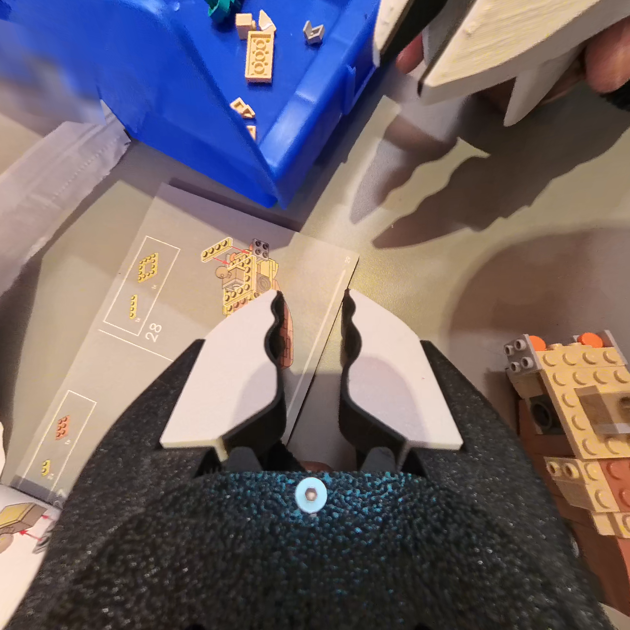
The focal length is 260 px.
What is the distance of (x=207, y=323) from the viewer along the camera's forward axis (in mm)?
149

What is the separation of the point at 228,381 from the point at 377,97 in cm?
19.1

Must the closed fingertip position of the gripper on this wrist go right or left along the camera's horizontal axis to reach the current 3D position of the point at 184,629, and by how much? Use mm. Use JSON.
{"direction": "left", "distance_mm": 17}

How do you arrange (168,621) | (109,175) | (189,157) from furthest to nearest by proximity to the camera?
1. (109,175)
2. (189,157)
3. (168,621)

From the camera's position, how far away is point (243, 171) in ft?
0.393

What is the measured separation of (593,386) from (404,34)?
13.3 cm

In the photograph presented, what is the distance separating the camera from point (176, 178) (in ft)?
0.534

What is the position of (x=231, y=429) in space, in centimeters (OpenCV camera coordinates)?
(-2.0, 2.8, 6.4)

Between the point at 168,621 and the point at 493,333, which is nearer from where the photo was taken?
the point at 168,621

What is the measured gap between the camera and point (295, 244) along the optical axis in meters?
0.154

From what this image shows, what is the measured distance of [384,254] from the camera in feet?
0.504

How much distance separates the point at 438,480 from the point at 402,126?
0.188 metres

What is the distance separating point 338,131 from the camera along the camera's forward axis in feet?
0.538

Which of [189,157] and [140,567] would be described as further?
[189,157]

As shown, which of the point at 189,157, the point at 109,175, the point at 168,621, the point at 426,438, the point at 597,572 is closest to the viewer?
the point at 168,621

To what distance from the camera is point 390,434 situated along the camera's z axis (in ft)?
0.209

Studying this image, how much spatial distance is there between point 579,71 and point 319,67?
0.371 feet

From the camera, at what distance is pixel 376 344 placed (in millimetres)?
91

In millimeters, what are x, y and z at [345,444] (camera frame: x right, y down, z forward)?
(16, 68, 140)

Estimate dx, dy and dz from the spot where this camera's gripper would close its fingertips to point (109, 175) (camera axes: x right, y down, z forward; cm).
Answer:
(-12.7, -7.6, 2.1)

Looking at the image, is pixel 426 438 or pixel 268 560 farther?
pixel 426 438

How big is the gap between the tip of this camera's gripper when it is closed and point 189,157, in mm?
100

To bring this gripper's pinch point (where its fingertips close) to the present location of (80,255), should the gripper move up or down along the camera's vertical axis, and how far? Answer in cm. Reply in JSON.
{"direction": "up", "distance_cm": 2.5}

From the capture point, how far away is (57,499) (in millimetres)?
138

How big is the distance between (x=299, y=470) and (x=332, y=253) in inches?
4.66

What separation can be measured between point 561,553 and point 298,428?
0.363 ft

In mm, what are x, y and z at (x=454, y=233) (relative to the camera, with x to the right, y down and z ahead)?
(81, -48, 154)
